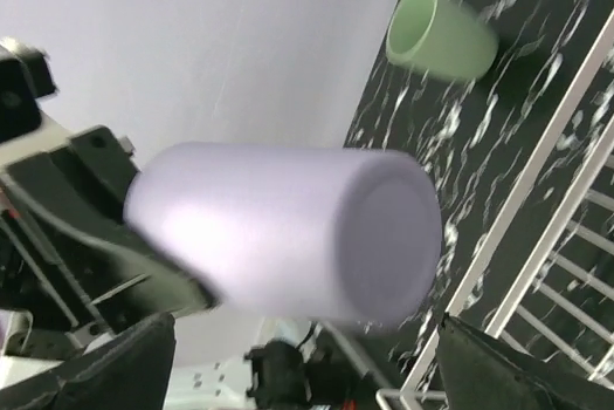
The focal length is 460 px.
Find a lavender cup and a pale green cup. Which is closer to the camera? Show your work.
Lavender cup: pixel (292, 243), depth ≈ 14.4 cm
Pale green cup: pixel (439, 32), depth ≈ 45.2 cm
Comparison: 14.4 < 45.2
Answer: lavender cup
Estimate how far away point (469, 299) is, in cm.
48.5
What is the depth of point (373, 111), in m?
0.709
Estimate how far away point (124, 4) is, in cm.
61.4
